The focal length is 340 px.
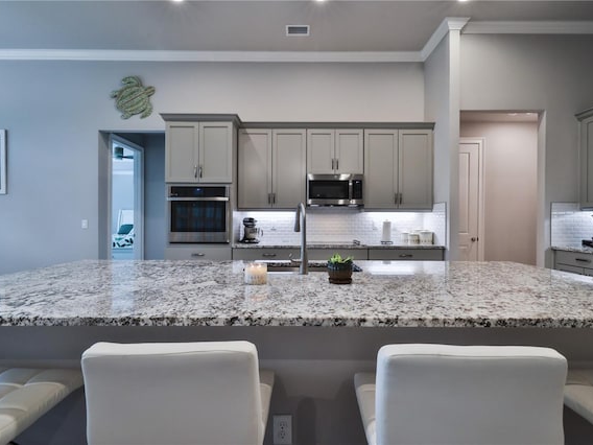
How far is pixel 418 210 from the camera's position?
4120 mm

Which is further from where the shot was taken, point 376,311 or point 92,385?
point 376,311

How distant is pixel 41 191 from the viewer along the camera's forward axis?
4250 mm

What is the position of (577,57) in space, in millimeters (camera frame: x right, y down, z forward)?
(3022, -1766, 3608)

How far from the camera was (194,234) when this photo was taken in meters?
3.76

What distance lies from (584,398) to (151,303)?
1.39 m

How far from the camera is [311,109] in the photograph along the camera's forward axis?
4288 mm

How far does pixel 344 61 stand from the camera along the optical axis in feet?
13.9

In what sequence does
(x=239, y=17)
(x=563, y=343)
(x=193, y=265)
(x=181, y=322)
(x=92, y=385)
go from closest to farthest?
(x=92, y=385) < (x=181, y=322) < (x=563, y=343) < (x=193, y=265) < (x=239, y=17)

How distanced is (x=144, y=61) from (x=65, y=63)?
3.23ft

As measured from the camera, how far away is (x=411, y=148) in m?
4.03

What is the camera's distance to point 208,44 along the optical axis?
400 centimetres

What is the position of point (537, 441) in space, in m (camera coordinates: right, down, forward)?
(0.57, 0.52, 0.80)

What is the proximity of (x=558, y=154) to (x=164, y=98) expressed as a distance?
4.58 meters

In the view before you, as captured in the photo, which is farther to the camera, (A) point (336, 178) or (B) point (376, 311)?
(A) point (336, 178)

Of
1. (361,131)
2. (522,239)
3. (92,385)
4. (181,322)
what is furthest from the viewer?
(522,239)

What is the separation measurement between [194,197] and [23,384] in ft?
8.96

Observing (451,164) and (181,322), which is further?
(451,164)

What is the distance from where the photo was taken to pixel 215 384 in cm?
81

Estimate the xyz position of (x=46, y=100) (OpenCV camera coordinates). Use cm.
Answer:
(-313, -152, 423)

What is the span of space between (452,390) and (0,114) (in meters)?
5.61

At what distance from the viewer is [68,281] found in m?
1.54

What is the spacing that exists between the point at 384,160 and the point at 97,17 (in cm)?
344
